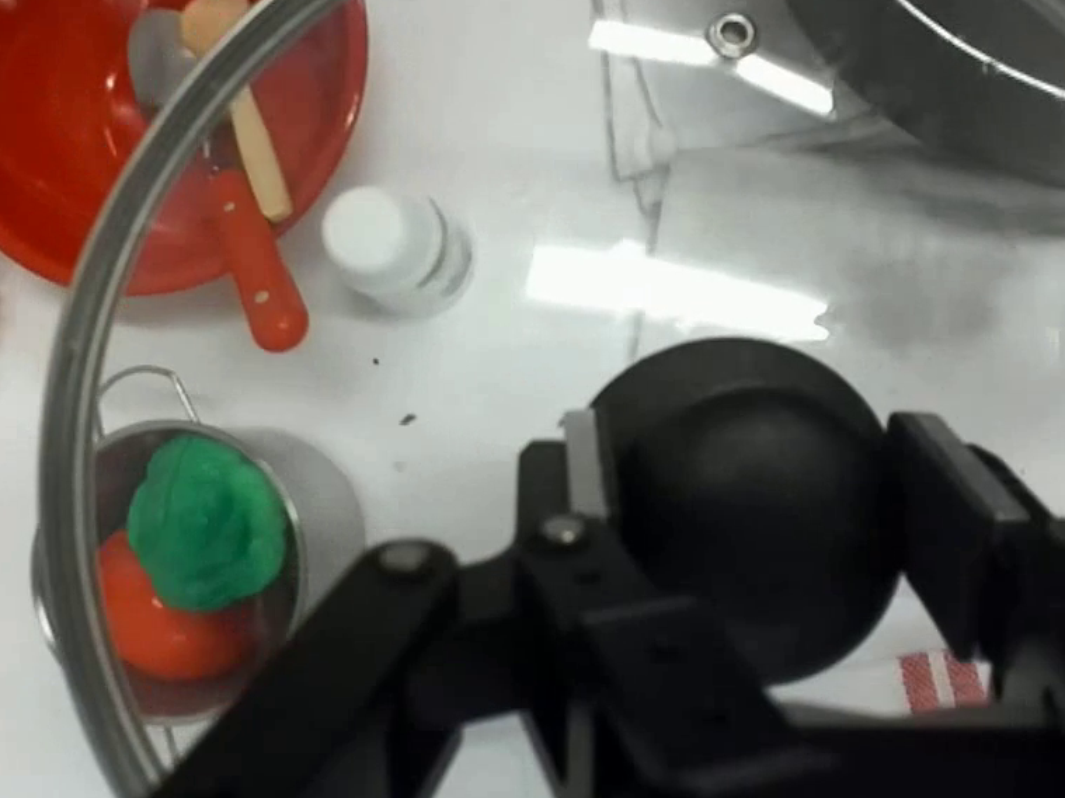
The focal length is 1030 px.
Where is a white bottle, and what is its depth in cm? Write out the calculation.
Location: (396, 243)
Opposite edges: (355, 291), (437, 205)
Size in the image = √((437 − 355)² + (291 − 205)²) = 119 px
Actual size ≈ 4.0 cm
Distance = focal length × actual size / size in the image = 1030 × 4.0 / 119 = 34.6 cm
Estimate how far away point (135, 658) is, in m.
0.350
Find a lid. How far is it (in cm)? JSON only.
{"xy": [615, 105], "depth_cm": 39.2}
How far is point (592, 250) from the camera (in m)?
0.390
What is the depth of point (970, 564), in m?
0.135
